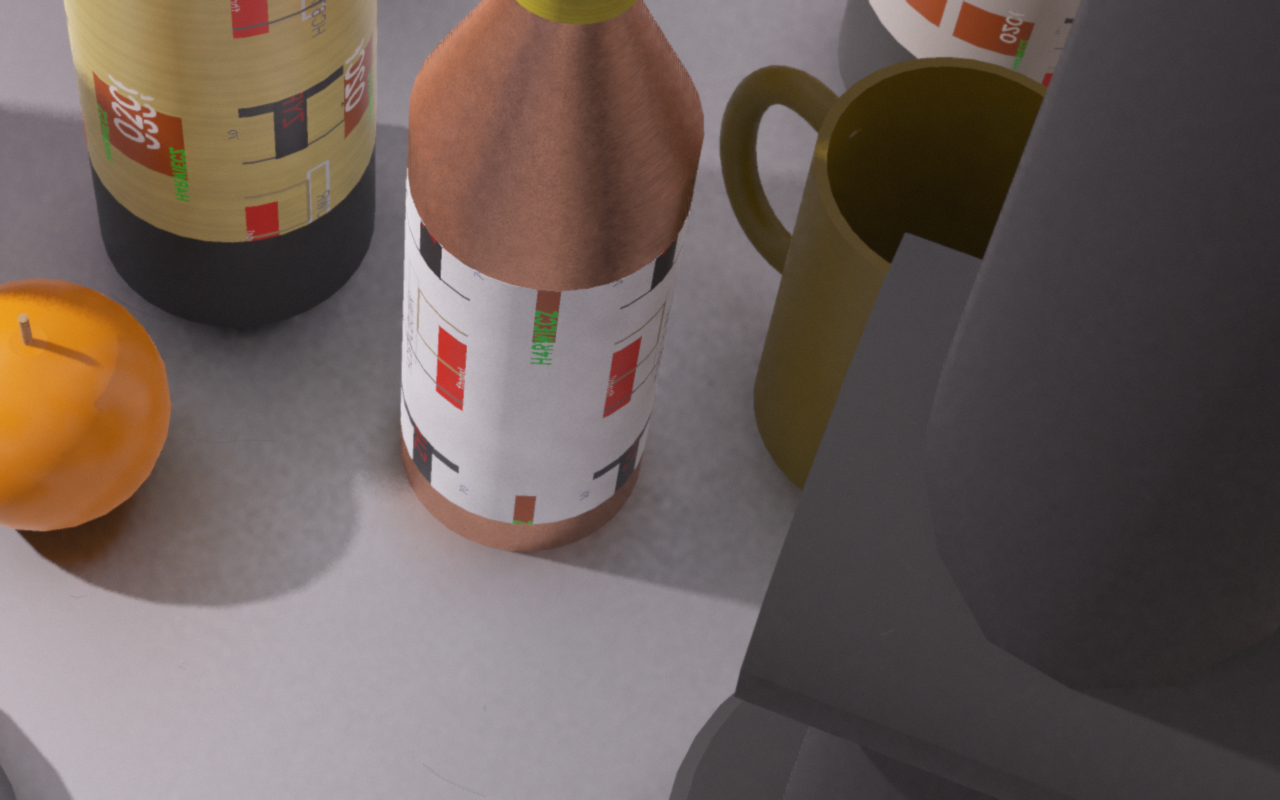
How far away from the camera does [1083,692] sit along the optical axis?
1.289 feet

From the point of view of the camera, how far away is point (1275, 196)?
255mm

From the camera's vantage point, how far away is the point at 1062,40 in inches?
25.79

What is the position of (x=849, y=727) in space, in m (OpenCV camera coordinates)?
(0.036, 0.057, 0.422)

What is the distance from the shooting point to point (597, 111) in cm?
49.6

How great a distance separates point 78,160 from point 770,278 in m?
0.20

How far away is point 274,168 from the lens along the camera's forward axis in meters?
0.60

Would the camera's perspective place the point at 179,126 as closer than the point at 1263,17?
No

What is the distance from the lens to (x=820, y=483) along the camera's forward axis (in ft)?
1.29

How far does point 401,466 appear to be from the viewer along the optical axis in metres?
0.64

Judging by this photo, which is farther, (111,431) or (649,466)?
(649,466)

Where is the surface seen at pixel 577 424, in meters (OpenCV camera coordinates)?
(-0.015, 0.006, 0.578)

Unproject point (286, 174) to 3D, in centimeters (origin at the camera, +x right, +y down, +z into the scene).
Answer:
(-8.8, -5.6, 60.6)

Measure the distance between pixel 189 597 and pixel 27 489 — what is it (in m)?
0.05

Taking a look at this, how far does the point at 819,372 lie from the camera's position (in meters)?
0.60

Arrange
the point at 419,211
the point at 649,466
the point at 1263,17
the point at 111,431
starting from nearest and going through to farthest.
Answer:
the point at 1263,17
the point at 419,211
the point at 111,431
the point at 649,466

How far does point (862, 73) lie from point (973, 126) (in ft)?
0.34

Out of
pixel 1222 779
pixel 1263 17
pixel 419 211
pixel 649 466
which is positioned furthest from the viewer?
pixel 649 466

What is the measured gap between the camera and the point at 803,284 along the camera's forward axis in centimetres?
59.2

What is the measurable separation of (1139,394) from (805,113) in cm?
30.7

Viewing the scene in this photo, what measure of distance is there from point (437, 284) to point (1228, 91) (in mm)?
314

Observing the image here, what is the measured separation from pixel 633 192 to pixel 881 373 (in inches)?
5.01
